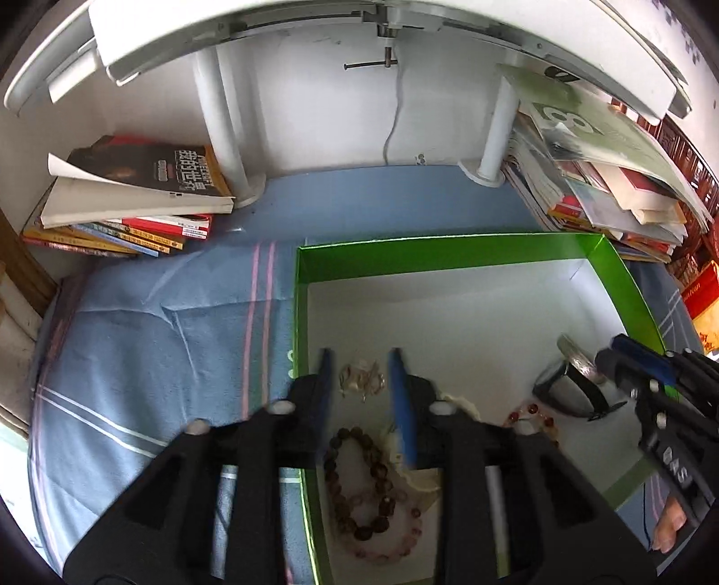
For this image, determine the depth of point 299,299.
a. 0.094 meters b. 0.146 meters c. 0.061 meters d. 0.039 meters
b. 0.146 meters
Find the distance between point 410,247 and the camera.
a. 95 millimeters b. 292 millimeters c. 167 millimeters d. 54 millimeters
c. 167 millimeters
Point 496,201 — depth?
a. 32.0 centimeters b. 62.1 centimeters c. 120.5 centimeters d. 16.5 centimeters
a. 32.0 centimeters
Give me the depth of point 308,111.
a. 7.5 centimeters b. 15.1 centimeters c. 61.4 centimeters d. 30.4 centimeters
d. 30.4 centimeters
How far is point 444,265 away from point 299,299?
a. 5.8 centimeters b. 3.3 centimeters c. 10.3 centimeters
c. 10.3 centimeters
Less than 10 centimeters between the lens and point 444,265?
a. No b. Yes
a. No
